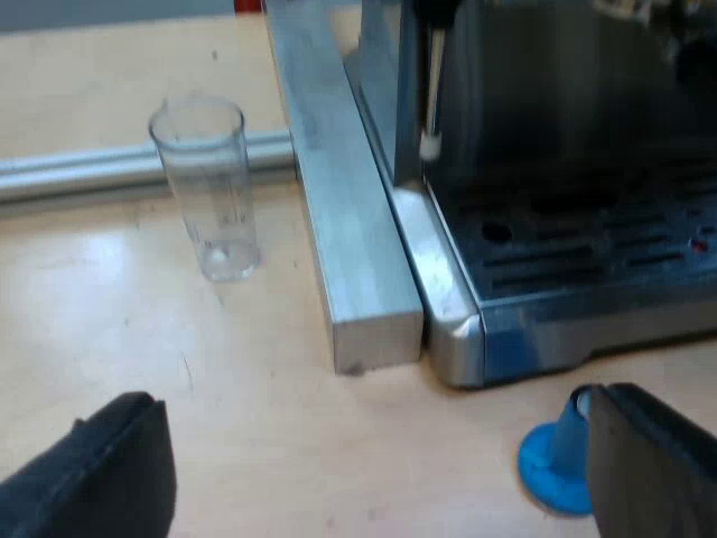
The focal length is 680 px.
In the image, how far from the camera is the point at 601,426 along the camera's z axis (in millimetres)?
113

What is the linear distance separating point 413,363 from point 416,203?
98 millimetres

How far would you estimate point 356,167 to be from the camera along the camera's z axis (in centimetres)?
44.7

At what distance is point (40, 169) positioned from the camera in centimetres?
48.7

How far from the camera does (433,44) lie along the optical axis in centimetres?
35.3

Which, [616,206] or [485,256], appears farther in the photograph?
[616,206]

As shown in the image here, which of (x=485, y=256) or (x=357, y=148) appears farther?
(x=357, y=148)

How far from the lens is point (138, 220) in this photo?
0.489 m

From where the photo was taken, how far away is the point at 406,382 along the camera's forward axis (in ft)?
1.299

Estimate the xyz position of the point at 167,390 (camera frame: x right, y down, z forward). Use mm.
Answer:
(-115, 60, 393)

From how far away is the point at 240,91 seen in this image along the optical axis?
23.57 inches

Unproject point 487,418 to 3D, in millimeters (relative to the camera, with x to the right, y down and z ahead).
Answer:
(67, 74, 380)

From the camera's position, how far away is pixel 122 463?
9.8cm

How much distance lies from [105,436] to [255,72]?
22.33 inches

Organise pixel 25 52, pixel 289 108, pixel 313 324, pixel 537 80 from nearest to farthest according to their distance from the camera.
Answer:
pixel 537 80 < pixel 313 324 < pixel 289 108 < pixel 25 52

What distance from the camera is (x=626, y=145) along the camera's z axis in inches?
17.64

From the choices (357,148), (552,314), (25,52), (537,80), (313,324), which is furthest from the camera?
(25,52)

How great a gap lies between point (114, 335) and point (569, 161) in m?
0.307

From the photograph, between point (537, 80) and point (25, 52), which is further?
point (25, 52)

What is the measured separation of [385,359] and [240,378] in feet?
0.282

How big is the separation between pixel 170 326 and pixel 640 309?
275 mm

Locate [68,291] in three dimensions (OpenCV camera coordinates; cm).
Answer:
(-19.3, 0.4, 44.4)

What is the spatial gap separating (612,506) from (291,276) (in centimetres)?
35.6
